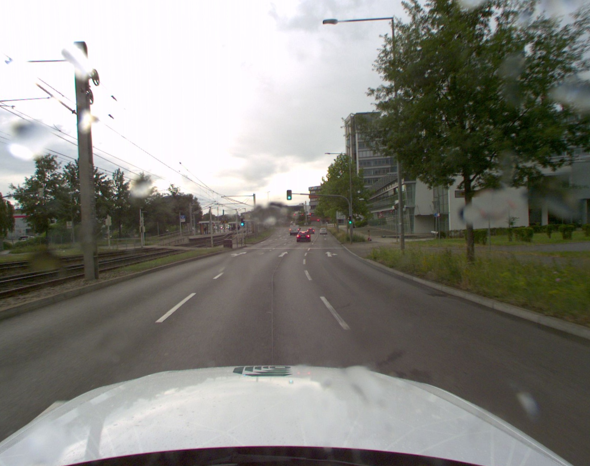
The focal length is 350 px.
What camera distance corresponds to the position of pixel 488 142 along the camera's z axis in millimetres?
10234

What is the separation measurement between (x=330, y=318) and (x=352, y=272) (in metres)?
7.67

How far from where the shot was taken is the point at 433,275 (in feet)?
36.4

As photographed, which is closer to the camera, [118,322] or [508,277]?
[118,322]

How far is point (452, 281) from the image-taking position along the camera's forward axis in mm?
9894

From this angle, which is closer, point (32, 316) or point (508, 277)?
point (32, 316)

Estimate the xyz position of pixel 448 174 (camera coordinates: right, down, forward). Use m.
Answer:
(4.12, -1.57, 10.16)

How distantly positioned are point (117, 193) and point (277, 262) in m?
52.4

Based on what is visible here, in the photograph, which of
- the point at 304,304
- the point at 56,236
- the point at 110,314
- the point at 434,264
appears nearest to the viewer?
the point at 110,314

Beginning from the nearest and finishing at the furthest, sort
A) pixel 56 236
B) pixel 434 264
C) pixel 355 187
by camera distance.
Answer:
pixel 434 264
pixel 355 187
pixel 56 236

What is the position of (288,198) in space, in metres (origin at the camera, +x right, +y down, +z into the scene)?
(-0.95, -3.64, 37.25)

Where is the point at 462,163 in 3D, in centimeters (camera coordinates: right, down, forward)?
(432, -180, 980)

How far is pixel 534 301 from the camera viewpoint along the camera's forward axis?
7.00m

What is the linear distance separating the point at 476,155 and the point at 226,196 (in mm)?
49840

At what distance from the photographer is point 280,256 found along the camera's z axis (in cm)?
2319

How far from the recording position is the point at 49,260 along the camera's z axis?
1814 cm

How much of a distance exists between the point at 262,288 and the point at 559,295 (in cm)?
636

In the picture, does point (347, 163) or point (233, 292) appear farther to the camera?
point (347, 163)

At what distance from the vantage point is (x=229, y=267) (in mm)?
16123

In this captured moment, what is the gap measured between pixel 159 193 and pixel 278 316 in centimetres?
7466

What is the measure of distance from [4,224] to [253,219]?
133 feet

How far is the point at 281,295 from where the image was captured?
349 inches

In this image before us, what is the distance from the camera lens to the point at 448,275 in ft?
33.1
